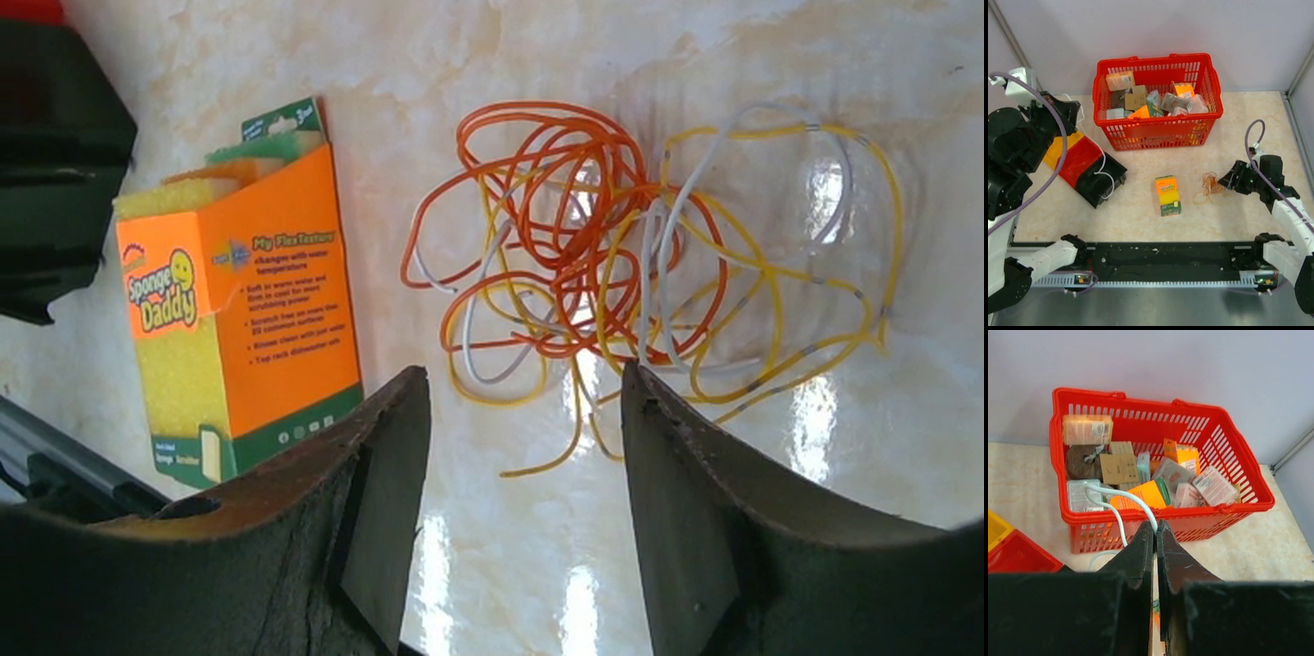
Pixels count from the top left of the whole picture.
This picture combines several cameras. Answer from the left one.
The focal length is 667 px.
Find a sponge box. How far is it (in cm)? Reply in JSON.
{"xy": [240, 302], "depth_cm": 25.8}
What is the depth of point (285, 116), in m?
0.31
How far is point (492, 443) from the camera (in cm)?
26.7
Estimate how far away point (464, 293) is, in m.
0.27
